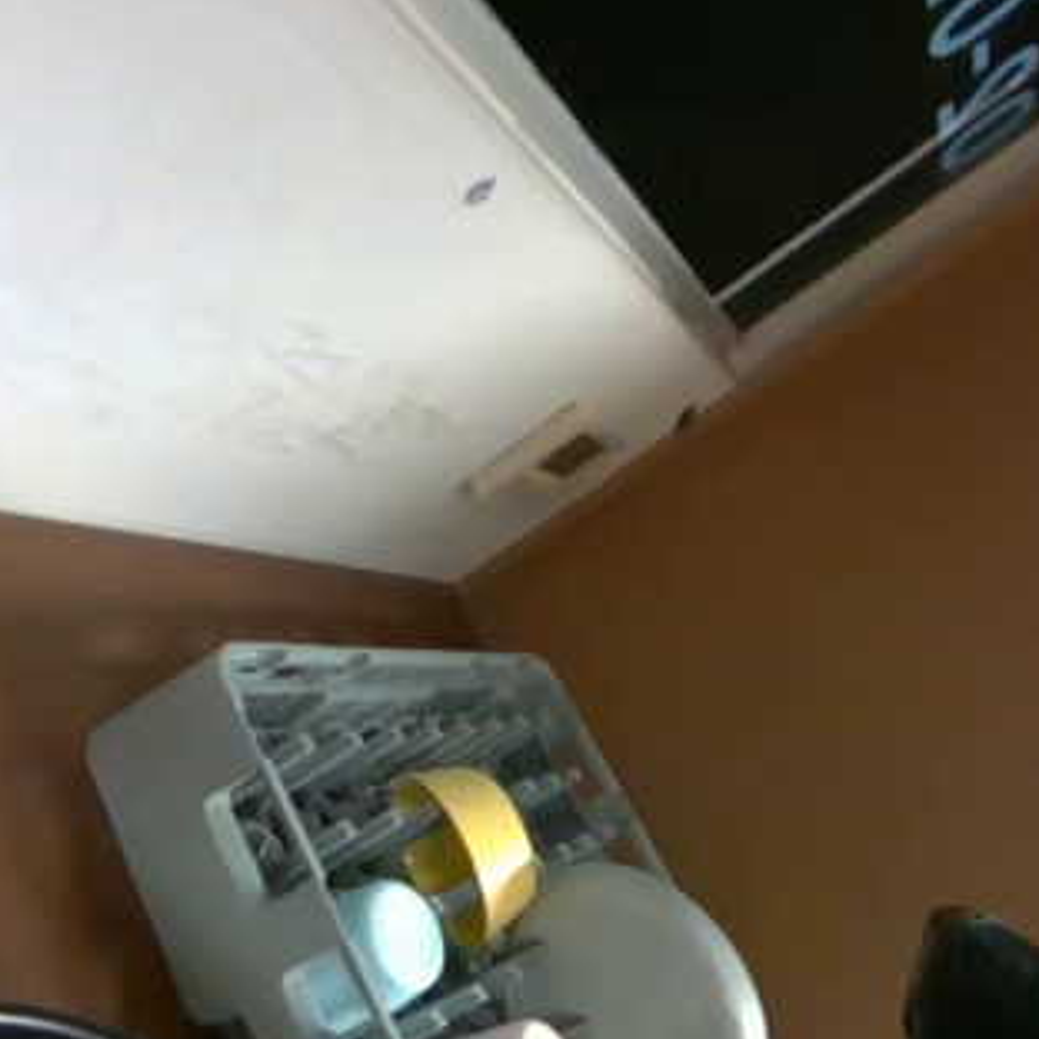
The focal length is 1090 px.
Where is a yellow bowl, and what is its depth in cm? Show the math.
Pixel: (474, 850)
Endpoints: (429, 774), (505, 926)
Span in the image = √((505 − 429)² + (926 − 774)²) = 170 px
Actual span ≈ 10.4 cm
Distance from the camera = focal length × actual span / span in the image = 1090 × 10.4 / 170 = 66.7 cm
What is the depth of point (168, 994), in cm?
54.8
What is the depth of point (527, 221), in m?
0.647
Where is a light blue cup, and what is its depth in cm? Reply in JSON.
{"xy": [384, 914], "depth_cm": 54.4}
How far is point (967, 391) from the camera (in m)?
0.967
